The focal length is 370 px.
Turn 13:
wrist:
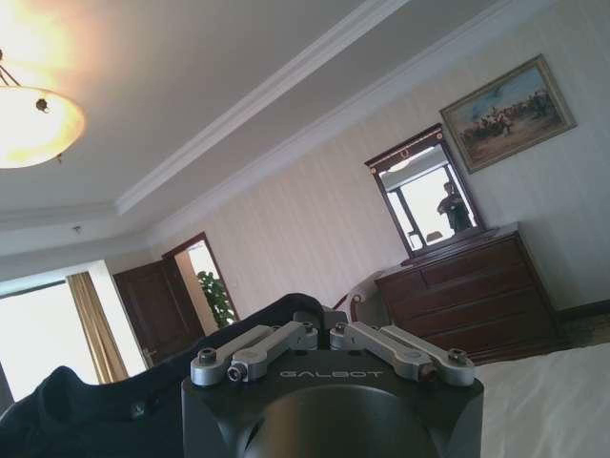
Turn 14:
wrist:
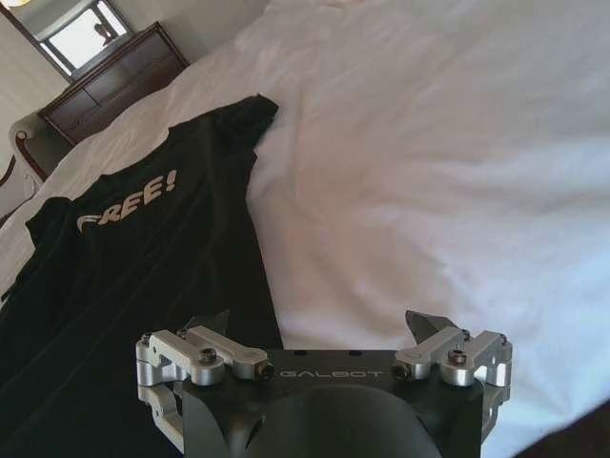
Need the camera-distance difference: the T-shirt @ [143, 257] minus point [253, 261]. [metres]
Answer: 0.10 m
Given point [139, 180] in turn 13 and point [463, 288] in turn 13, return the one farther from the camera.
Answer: Point [139, 180] in turn 13
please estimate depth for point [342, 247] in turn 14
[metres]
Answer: 0.29 m
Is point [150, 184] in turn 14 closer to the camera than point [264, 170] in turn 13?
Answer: Yes
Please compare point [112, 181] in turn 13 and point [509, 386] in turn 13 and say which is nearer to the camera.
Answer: Point [509, 386] in turn 13
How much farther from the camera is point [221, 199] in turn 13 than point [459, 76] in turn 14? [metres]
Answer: 4.13 m
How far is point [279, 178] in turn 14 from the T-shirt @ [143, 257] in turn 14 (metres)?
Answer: 0.18 m
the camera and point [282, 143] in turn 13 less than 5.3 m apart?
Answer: Yes
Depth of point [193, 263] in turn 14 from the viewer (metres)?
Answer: 0.34 m
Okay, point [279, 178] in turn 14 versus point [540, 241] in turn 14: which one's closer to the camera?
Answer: Point [540, 241] in turn 14
